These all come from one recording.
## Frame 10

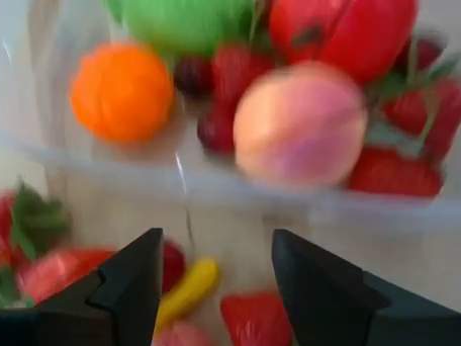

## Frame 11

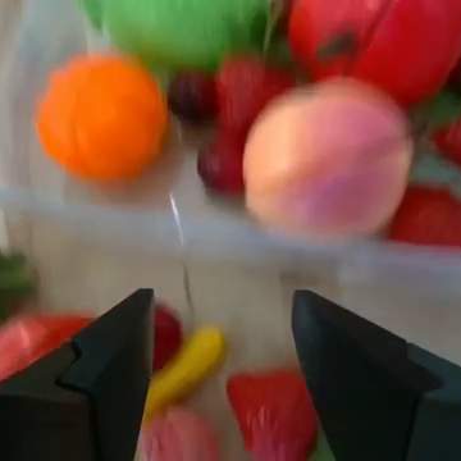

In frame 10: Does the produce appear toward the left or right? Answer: left
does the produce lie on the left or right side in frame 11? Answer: left
